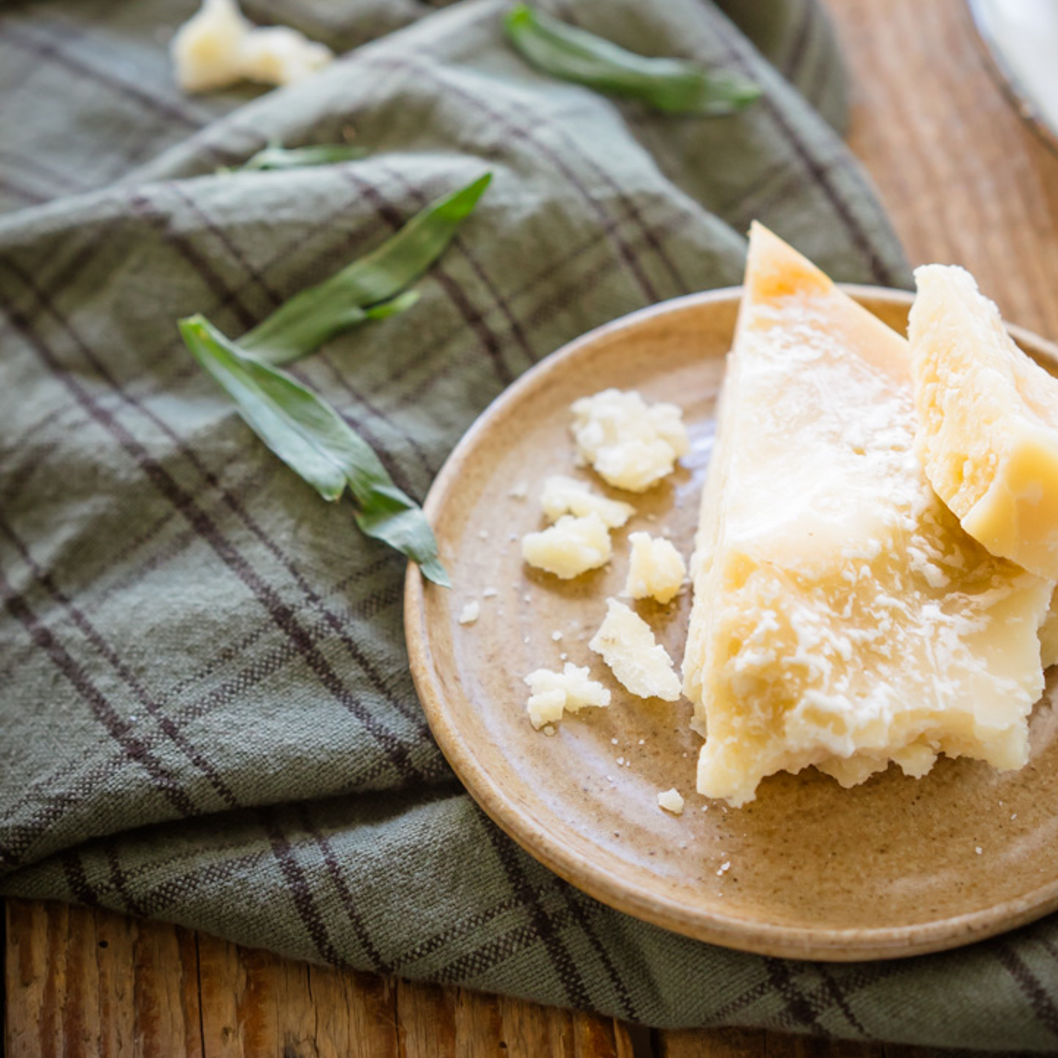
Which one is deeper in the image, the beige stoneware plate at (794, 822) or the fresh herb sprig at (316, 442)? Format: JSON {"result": "fresh herb sprig"}
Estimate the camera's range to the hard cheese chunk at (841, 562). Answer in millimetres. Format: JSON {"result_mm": 323}
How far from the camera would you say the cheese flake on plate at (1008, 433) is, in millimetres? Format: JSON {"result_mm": 314}
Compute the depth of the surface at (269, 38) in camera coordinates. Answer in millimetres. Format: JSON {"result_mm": 445}
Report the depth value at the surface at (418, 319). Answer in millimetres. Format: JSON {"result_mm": 397}
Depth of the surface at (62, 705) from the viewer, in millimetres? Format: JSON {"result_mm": 357}
